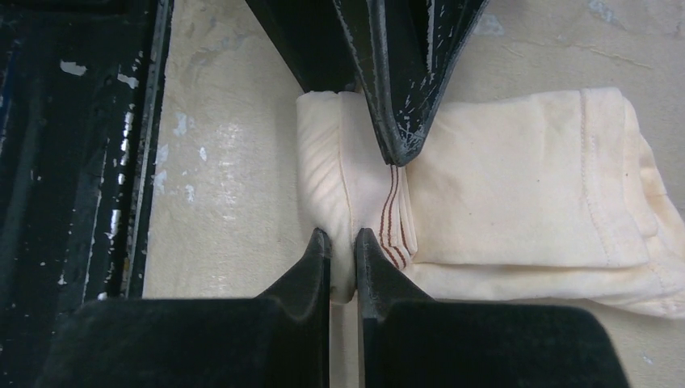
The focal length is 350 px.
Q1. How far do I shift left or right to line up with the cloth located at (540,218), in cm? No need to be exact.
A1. right: 9 centimeters

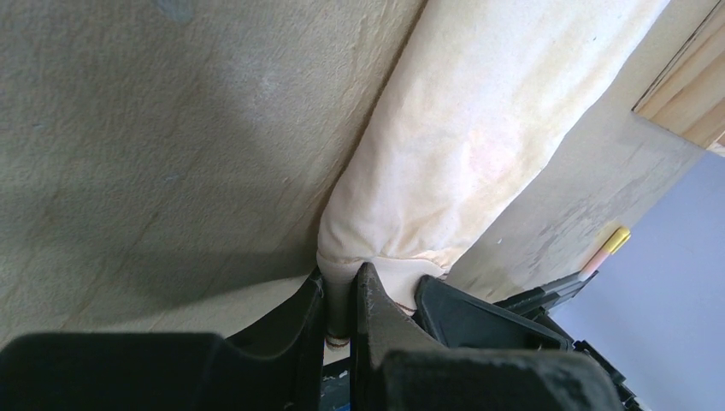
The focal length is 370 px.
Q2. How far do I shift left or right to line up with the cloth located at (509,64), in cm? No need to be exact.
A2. right: 5 centimeters

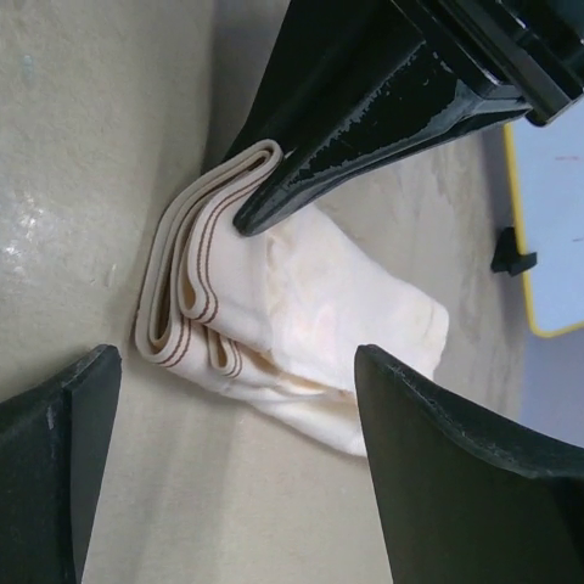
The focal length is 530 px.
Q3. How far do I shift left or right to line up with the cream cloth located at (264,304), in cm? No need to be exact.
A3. right: 1 centimeter

